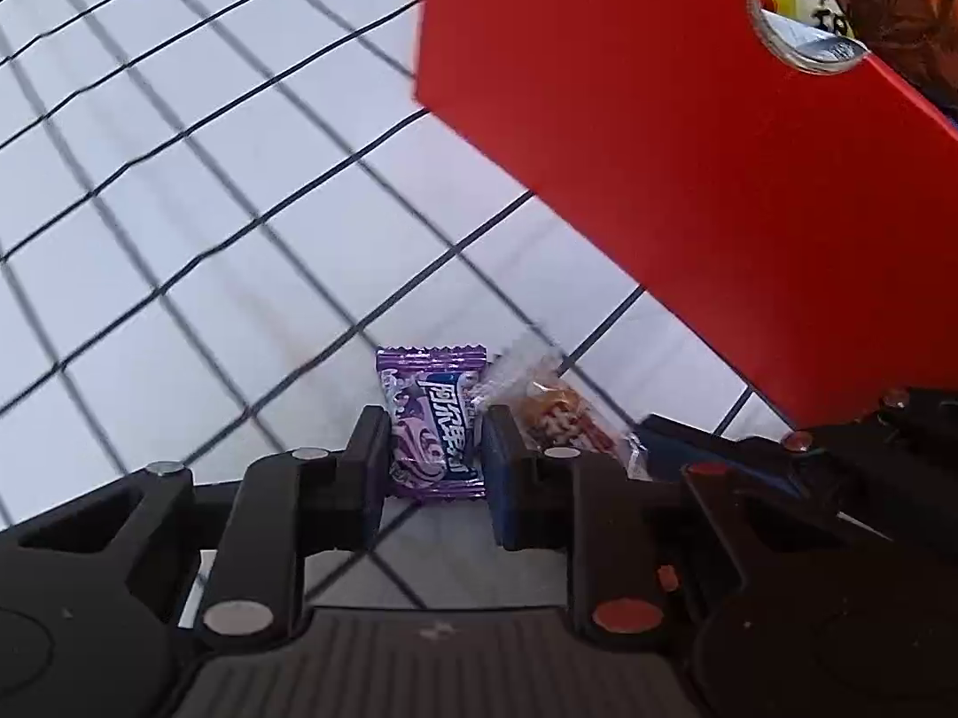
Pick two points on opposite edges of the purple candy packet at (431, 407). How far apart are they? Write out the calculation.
Physical span ≈ 3.7 cm
Edge pixels: (431, 347), (431, 498)
Apparent span = 498 − 347 = 151 px
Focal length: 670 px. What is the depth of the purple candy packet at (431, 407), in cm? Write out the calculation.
Distance = focal length × physical span ÷ apparent span = 670 × 3.7 ÷ 151 = 16.4 cm
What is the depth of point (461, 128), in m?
0.222
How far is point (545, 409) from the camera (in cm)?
16.0
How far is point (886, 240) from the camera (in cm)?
12.6
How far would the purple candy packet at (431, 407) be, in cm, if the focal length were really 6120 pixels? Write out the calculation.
Distance = focal length × physical span ÷ apparent span = 6120 × 3.7 ÷ 151 = 150.0 cm
